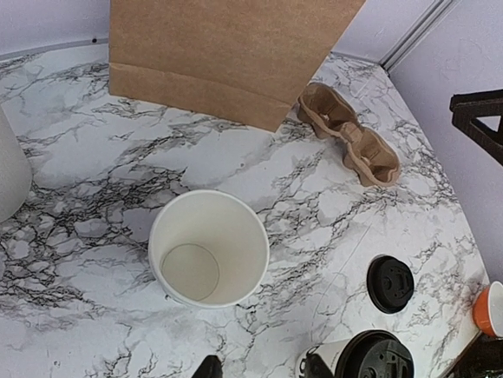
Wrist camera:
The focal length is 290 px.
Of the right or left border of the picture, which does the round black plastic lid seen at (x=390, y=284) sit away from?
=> Left
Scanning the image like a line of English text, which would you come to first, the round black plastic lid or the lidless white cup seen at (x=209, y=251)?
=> The lidless white cup
